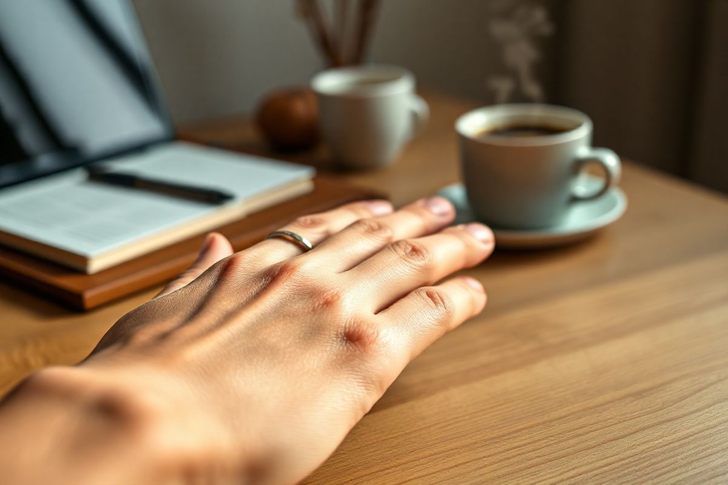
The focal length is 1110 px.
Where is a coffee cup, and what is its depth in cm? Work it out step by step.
Location: (529, 163)
Endpoints: (461, 159), (619, 168)
Size in the image = √((619 − 461)² + (168 − 159)²) = 158 px
Real size ≈ 12.0 cm
Depth = focal length × real size ÷ size in the image = 1110 × 12.0 ÷ 158 = 84.3 cm
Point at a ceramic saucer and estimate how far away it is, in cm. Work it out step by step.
Location: (557, 233)
Endpoints: (455, 220), (623, 213)
Size in the image = √((623 − 455)² + (220 − 213)²) = 168 px
Real size ≈ 12.9 cm
Depth = focal length × real size ÷ size in the image = 1110 × 12.9 ÷ 168 = 85.2 cm
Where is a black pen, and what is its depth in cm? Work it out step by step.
Location: (158, 186)
Endpoints: (87, 171), (233, 197)
Size in the image = √((233 − 87)² + (197 − 171)²) = 148 px
Real size ≈ 12.0 cm
Depth = focal length × real size ÷ size in the image = 1110 × 12.0 ÷ 148 = 90.0 cm
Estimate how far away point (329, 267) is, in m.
0.690
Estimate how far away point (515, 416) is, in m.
0.661
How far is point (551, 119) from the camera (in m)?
0.887
